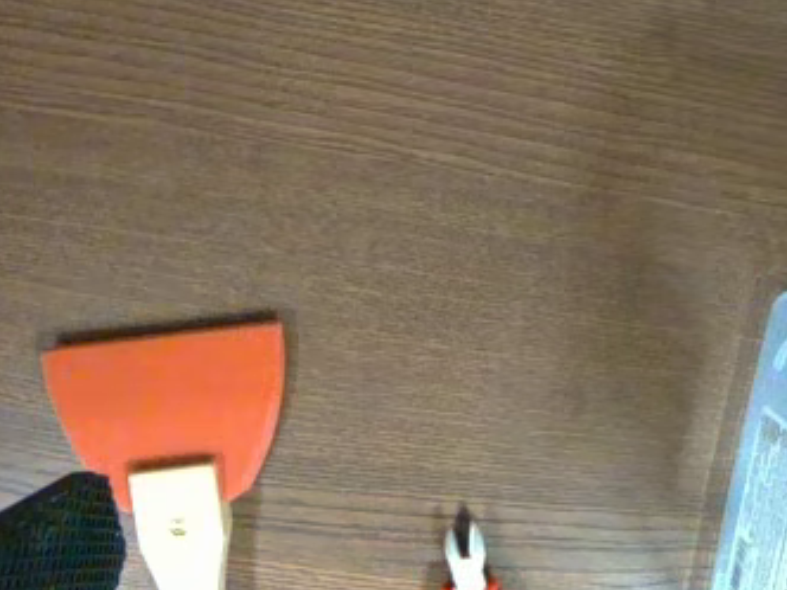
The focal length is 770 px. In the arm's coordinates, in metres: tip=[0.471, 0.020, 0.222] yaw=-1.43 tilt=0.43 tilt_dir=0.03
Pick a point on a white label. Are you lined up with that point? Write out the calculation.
White label: at (785, 463)
Going straight down, the gripper lands at: (459, 302)
Error right in the picture ≈ 0.120 m
Error up in the picture ≈ -0.052 m
Picture right, in the arm's axes = (cos(yaw), sin(yaw)) = (cos(-1.43), sin(-1.43)) = (0.140, -0.990)
Picture up, in the arm's axes = (-sin(yaw), cos(yaw)) = (0.990, 0.140)
Move = error right × picture right + error up × picture up = 0.120 × (0.140, -0.990) + (-0.052) × (0.990, 0.140) = (-0.035, -0.126) m
Target = tip + move = (0.471, 0.020) + (-0.035, -0.126) = (0.436, -0.106) m
Length of the move = √((-0.035)² + (-0.126)²) = 0.131 m
Lined up (within 0.02 m)? 0.131 ≥ 0.02, so no
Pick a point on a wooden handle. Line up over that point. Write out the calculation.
Wooden handle: at (174, 494)
Going straight down, the gripper lands at: (459, 302)
Error right in the picture ≈ -0.114 m
Error up in the picture ≈ -0.077 m
Picture right, in the arm's axes = (cos(yaw), sin(yaw)) = (cos(-1.43), sin(-1.43)) = (0.140, -0.990)
Picture up, in the arm's axes = (-sin(yaw), cos(yaw)) = (0.990, 0.140)
Move = error right × picture right + error up × picture up = -0.114 × (0.140, -0.990) + (-0.077) × (0.990, 0.140) = (-0.092, 0.102) m
Target = tip + move = (0.471, 0.020) + (-0.092, 0.102) = (0.379, 0.122) m
Length of the move = √((-0.092)² + 0.102²) = 0.137 m
Lined up before the move (within 0.02 m)? 0.137 ≥ 0.02, so no
